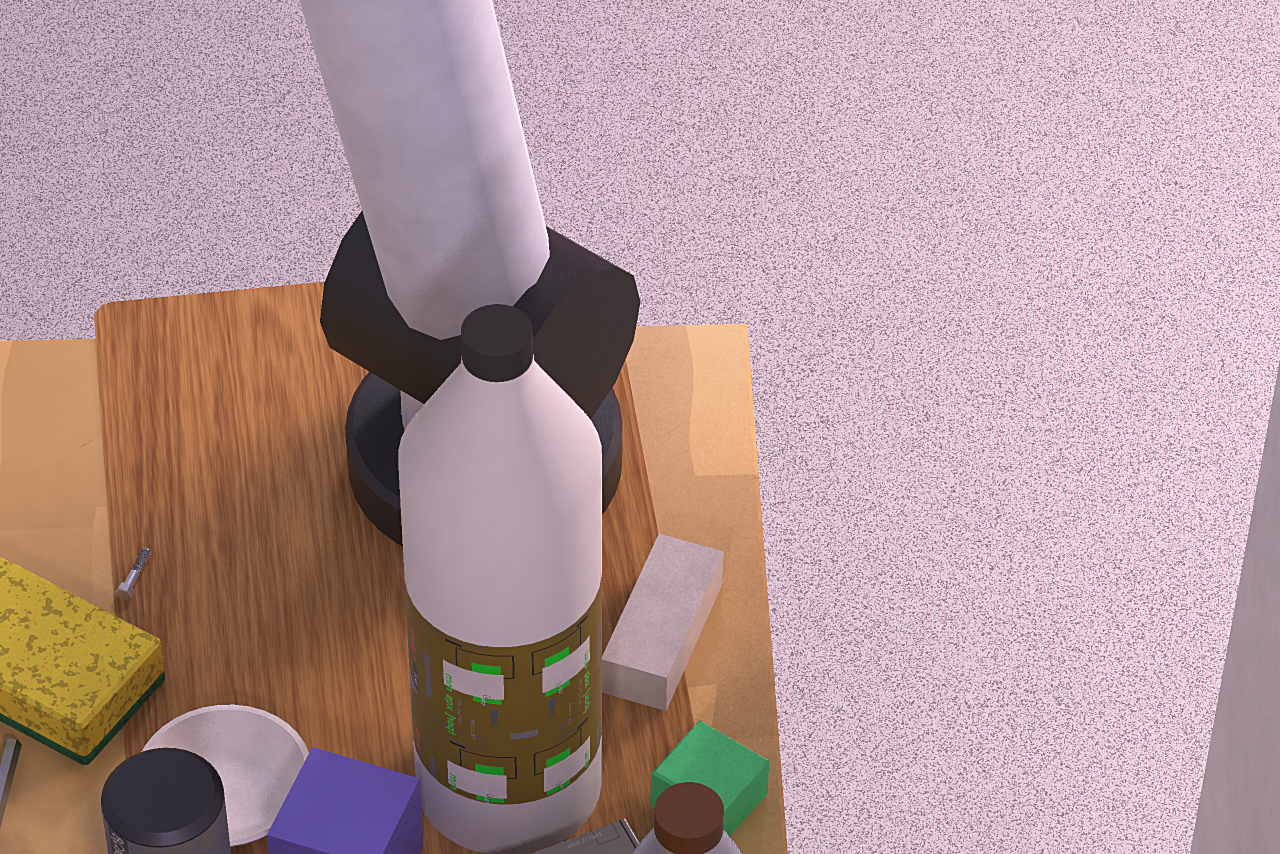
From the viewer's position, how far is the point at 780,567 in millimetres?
2961

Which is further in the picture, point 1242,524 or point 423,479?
point 1242,524

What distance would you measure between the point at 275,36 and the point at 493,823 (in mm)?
1542

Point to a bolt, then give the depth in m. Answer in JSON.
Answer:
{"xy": [133, 576], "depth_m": 2.014}

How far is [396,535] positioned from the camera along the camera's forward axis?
2.028 meters

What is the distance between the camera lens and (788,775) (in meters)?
2.836

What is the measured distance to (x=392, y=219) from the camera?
1864 millimetres

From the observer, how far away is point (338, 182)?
322.1 cm

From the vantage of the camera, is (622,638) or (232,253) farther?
(232,253)

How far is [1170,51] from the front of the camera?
3.330 meters

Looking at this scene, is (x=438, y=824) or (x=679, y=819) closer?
(x=679, y=819)

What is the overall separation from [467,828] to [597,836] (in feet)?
0.223

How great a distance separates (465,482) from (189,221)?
149.6 cm

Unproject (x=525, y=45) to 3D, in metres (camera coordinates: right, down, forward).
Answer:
(-0.093, -0.310, 3.328)

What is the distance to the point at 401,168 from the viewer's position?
71.77 inches

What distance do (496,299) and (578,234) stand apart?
127.3cm

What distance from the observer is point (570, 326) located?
6.375 feet

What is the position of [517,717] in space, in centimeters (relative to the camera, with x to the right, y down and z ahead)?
(-5.5, 13.0, 183.4)
